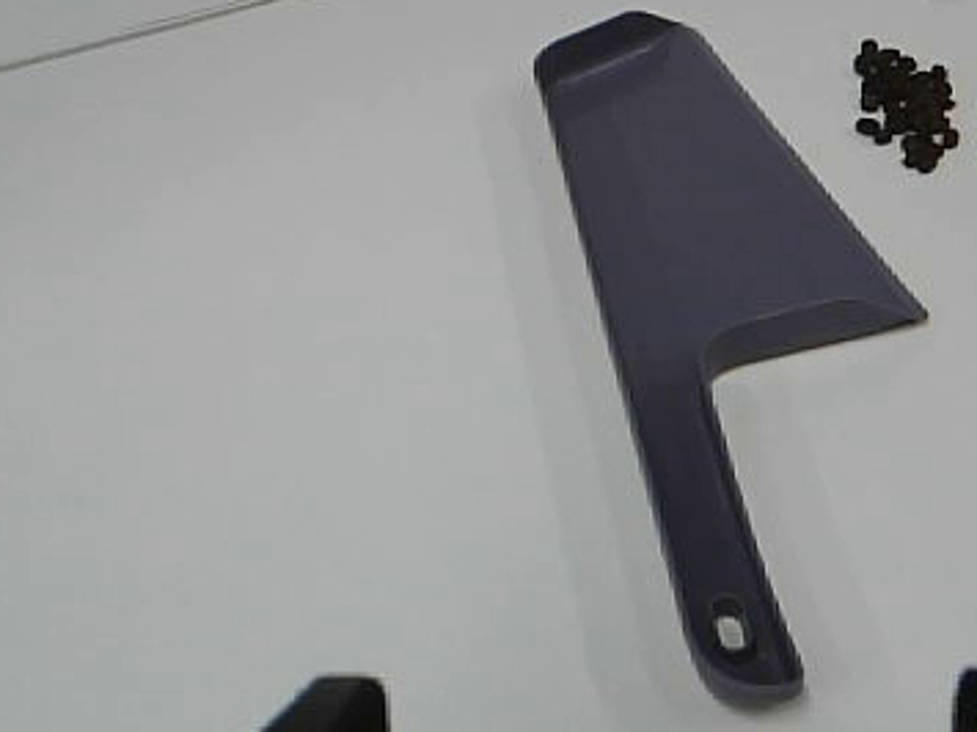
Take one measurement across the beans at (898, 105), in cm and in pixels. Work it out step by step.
Actual span: about 4.1 cm
Edges: (858, 107), (955, 103)
Span in pixels = sqrt((955 - 858)^2 + (107 - 103)^2) = 97 px
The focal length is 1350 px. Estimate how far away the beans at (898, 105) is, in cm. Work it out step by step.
Depth = focal length * actual span / span in pixels = 1350 * 4.1 / 97 = 57.1 cm
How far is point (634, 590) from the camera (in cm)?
44.0
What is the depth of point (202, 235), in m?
0.579
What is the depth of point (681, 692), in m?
0.413
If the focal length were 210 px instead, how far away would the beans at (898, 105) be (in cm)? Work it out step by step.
Depth = focal length * actual span / span in pixels = 210 * 4.1 / 97 = 8.9 cm
